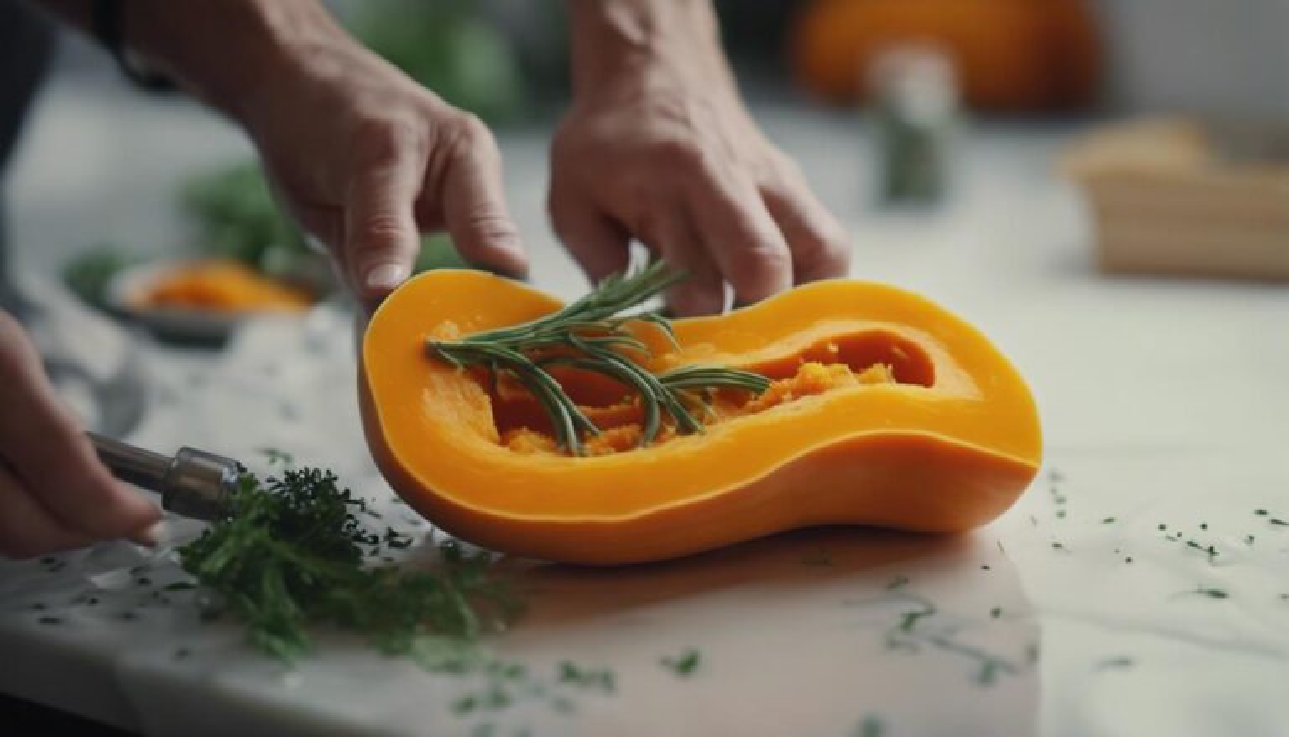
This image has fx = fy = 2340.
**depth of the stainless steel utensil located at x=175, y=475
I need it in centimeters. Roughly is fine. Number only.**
73

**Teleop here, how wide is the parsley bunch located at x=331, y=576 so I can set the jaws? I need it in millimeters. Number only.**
52

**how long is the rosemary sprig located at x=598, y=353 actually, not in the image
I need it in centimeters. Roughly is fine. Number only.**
11

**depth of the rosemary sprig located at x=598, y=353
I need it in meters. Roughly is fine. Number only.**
0.76

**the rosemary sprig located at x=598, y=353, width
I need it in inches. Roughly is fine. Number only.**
2

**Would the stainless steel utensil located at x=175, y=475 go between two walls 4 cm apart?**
Yes

